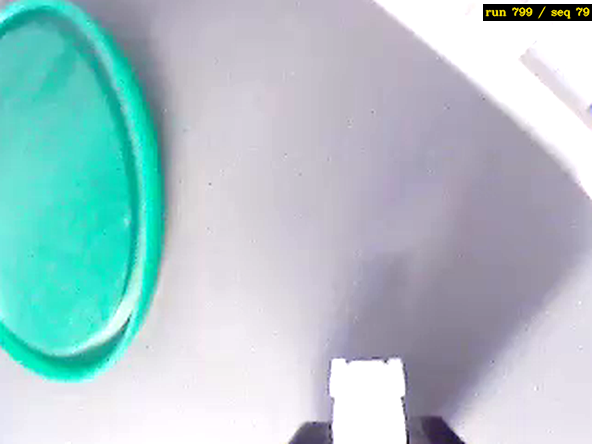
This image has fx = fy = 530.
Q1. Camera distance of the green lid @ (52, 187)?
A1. Somewhere near 92 millimeters.

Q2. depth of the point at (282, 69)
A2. The camera is 83 millimeters from the point at (282, 69).

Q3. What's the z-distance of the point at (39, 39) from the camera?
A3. Roughly 89 millimeters from the viewpoint.

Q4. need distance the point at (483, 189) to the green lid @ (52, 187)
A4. That's roughly 82 millimeters.

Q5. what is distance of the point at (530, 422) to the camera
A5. The camera is 83 millimeters from the point at (530, 422).

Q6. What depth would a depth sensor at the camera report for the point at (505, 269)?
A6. About 81 millimeters.

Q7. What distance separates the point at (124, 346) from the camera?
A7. Depth: 91 millimeters.

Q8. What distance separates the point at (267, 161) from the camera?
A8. It's roughly 85 millimeters from the lens.

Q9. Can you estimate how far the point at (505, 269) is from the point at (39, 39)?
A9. ~104 millimeters

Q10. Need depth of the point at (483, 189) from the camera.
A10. 80 millimeters or so.

